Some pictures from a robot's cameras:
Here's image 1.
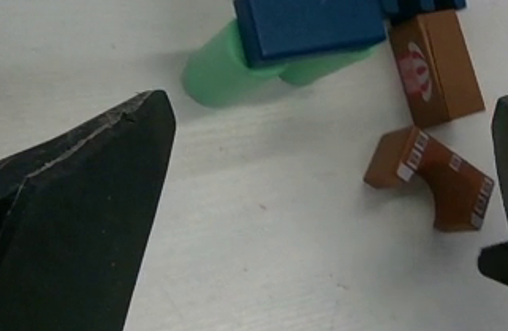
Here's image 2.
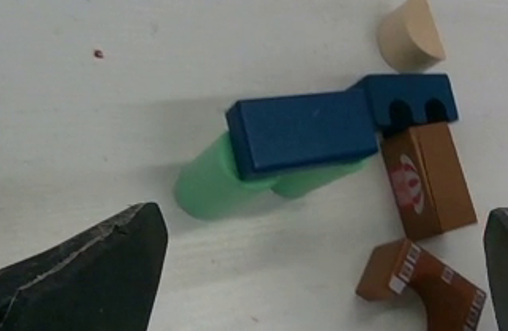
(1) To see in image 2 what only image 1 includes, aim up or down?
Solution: down
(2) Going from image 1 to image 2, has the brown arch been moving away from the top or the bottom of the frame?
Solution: the top
